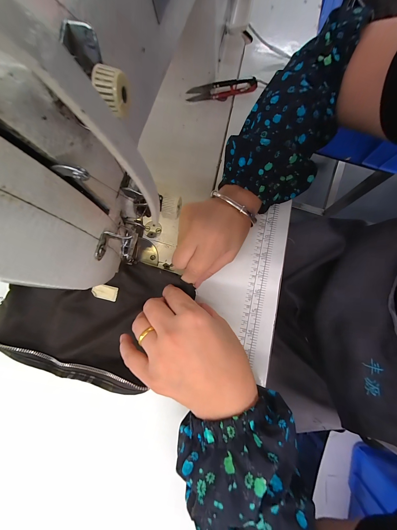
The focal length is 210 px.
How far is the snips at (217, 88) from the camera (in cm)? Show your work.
Endpoints: (186, 94), (257, 85)
Actual span ≈ 11.1 cm
Span in pixels = √((257 - 186)² + (94 - 85)²) = 72 px
Depth = focal length × actual span / span in pixels = 210 × 11.1 / 72 = 32.4 cm
